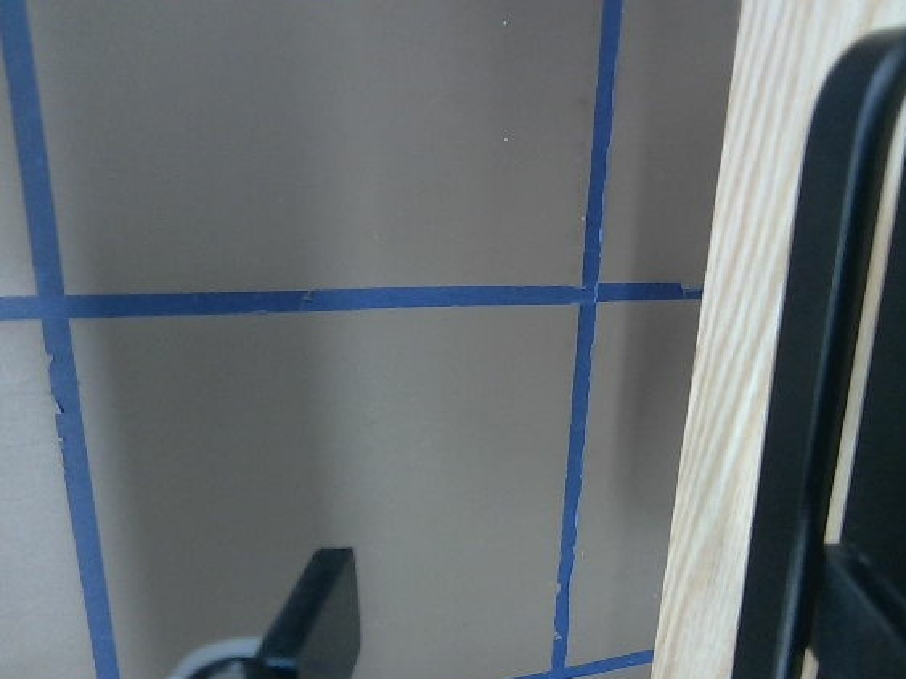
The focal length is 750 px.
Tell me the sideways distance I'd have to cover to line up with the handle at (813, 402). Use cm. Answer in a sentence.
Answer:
The lateral move that lines the hand up with the handle at (813, 402) is 3.6 centimeters to the right.
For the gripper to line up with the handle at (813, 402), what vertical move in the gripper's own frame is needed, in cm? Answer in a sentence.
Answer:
In the wrist view, the vertical jog that puts the tool tip in line with the handle at (813, 402) is 4.2 centimeters up.
